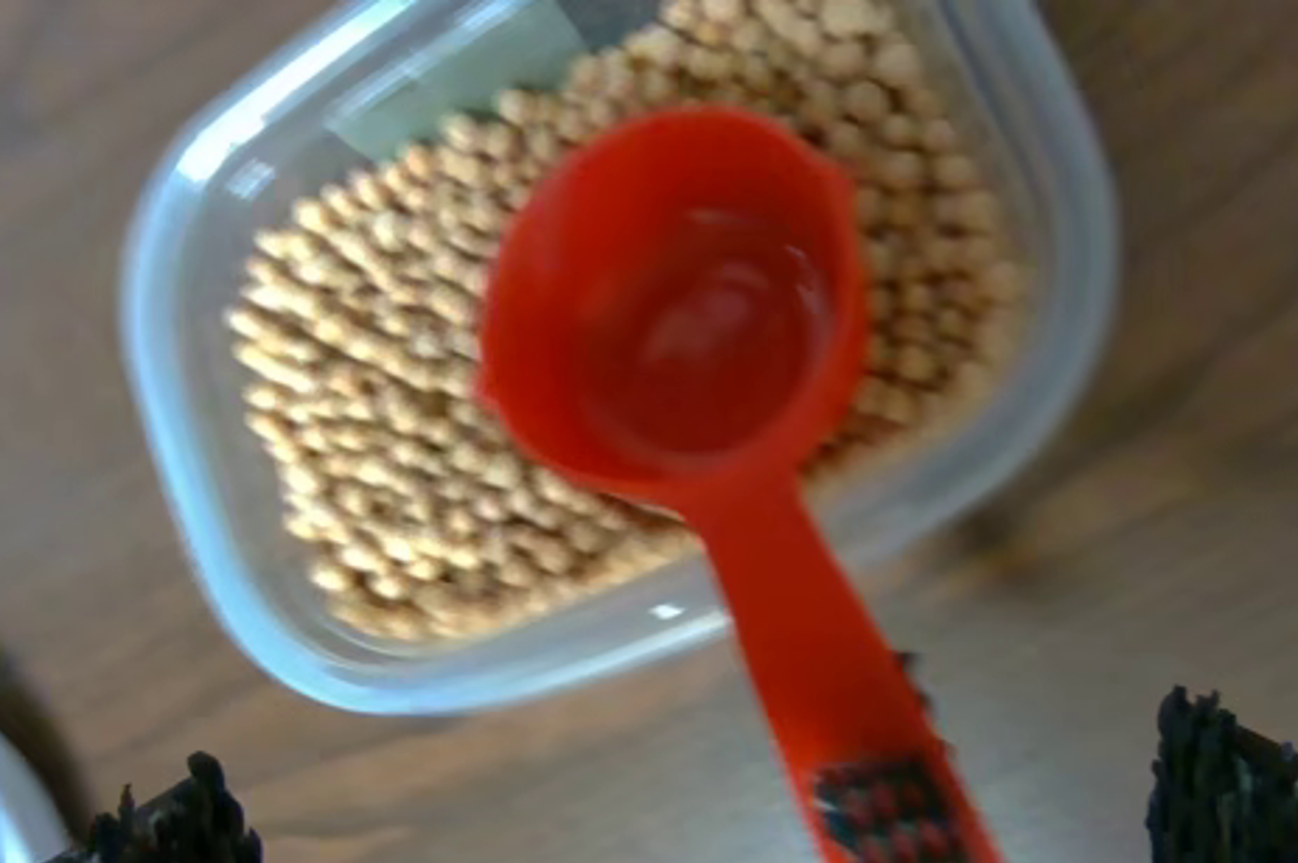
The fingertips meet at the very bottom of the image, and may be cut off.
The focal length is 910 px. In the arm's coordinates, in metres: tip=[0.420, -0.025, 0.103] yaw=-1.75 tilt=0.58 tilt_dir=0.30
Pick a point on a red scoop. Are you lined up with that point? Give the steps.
Red scoop: at (679, 323)
Where the gripper would land: (820, 695)
Offset right in the image ≈ -0.018 m
Offset up in the image ≈ 0.073 m
Image right, in the arm's axes = (cos(yaw), sin(yaw)) = (cos(-1.75), sin(-1.75)) = (-0.178, -0.984)
Image up, in the arm's axes = (-sin(yaw), cos(yaw)) = (0.984, -0.178)
Move = offset right × image right + offset up × image up = -0.018 × (-0.178, -0.984) + 0.073 × (0.984, -0.178) = (0.075, 0.005) m
New position = tip + move = (0.420, -0.025) + (0.075, 0.005) = (0.495, -0.020) m
Distance to move = √(0.075² + 0.005²) = 0.075 m
Lined up (within 0.02 m)? 0.075 ≥ 0.02, so no
